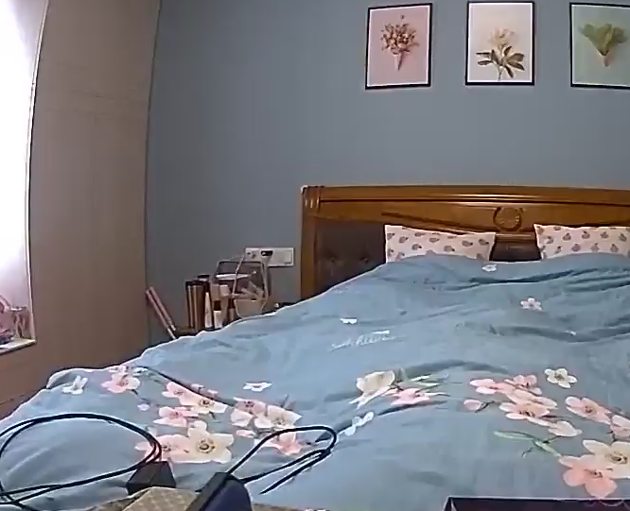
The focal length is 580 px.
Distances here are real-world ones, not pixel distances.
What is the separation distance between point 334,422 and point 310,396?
0.532ft

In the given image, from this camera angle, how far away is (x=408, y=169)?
2.486m

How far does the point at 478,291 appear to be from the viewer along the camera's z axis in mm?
1860

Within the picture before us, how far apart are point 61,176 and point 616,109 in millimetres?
2402

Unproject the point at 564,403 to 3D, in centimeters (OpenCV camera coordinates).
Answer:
(37.8, 22.9, 81.7)

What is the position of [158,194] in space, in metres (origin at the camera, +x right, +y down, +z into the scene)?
(-0.829, -0.323, 2.966)

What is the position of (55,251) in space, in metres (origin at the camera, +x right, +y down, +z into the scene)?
(-1.161, -0.040, 2.393)

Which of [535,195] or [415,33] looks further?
[415,33]

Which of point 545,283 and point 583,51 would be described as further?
point 583,51

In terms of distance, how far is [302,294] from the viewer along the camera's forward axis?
2.568 m

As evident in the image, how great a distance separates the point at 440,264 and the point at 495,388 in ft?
4.191

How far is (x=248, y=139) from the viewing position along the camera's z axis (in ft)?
9.058

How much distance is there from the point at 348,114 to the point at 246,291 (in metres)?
0.908

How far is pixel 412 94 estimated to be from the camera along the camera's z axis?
8.091 feet

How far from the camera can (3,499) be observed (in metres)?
0.679

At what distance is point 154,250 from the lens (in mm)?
2988

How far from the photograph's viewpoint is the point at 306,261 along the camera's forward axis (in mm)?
2558

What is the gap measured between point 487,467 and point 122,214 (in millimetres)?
2542

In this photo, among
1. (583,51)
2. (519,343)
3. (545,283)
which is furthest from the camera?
(583,51)

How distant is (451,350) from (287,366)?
362 millimetres

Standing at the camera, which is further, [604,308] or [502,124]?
[502,124]

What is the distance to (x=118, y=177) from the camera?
2.778m

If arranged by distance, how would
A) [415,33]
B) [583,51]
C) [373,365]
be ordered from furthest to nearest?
[415,33] > [583,51] > [373,365]
